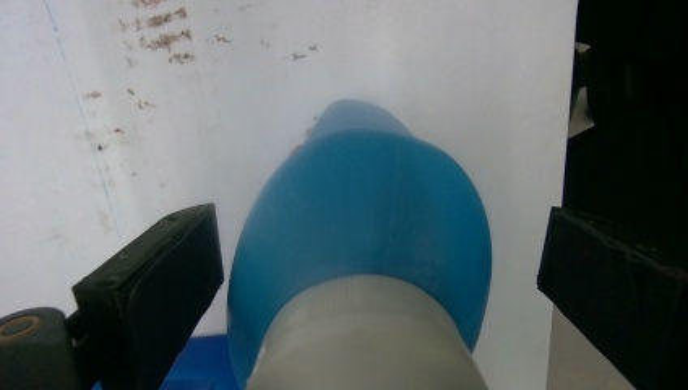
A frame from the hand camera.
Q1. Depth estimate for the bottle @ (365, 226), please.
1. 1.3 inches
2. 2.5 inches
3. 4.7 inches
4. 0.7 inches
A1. 2. 2.5 inches

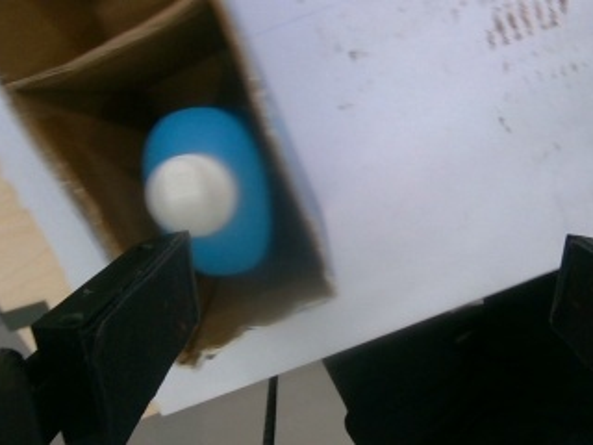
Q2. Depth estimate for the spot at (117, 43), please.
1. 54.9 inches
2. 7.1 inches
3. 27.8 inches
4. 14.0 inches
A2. 2. 7.1 inches

